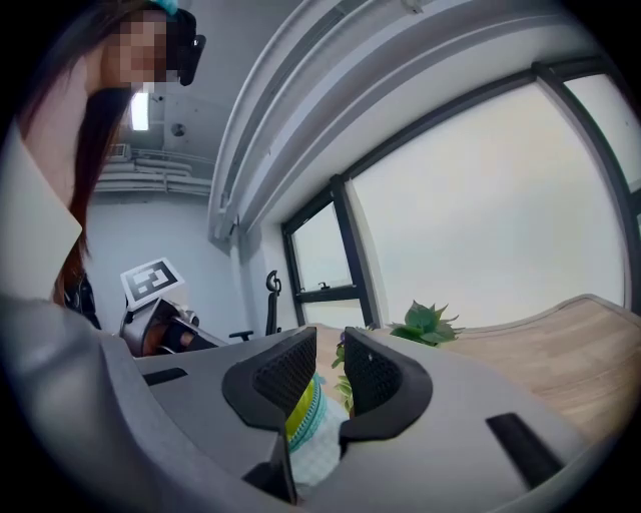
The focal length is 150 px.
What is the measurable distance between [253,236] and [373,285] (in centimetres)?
156.2

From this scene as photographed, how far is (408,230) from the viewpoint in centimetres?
84.5

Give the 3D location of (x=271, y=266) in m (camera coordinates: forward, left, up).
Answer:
(1.561, 0.589, -0.115)

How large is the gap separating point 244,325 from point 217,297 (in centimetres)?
58.9

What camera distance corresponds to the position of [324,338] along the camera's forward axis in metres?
0.686

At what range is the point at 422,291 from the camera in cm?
79.7

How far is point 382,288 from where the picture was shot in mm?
983

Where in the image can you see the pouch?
[301, 416]

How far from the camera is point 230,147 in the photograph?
0.811m

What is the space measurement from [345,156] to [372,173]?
22.7cm

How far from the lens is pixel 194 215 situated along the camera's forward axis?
1899 mm

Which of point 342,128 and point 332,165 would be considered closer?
point 342,128

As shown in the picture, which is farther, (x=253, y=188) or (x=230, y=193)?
(x=230, y=193)

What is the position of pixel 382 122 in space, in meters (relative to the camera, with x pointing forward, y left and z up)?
(0.676, -0.316, 0.763)

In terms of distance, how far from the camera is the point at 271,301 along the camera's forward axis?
3.612ft

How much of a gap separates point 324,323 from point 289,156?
148.5 centimetres

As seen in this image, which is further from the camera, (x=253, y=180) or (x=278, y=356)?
(x=253, y=180)

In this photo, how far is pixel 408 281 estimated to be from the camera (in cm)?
85.9
